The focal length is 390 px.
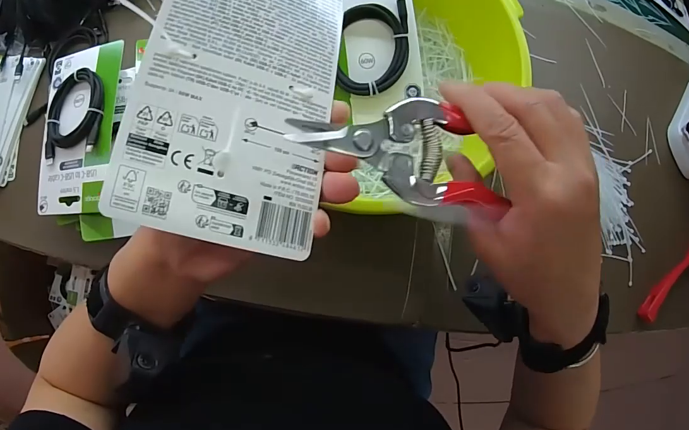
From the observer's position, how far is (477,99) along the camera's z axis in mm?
172

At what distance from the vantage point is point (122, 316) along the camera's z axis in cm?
20.7

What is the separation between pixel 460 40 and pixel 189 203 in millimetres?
320

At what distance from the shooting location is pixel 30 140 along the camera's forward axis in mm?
346

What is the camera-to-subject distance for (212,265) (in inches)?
8.09

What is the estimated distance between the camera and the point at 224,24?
17.2cm

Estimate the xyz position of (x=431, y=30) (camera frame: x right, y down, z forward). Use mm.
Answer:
(100, -183, 361)

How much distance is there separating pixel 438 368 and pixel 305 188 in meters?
0.464

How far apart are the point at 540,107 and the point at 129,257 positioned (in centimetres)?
23.2

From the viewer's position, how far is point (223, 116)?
6.71 inches

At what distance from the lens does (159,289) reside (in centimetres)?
20.5

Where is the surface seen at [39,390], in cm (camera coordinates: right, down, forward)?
(-23.2, 15.3, 21.8)

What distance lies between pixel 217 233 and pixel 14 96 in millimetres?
421

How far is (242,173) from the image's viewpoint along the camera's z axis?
0.173 m

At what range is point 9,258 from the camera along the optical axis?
0.555m

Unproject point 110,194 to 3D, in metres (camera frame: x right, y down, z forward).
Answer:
(-0.097, -0.008, 0.141)
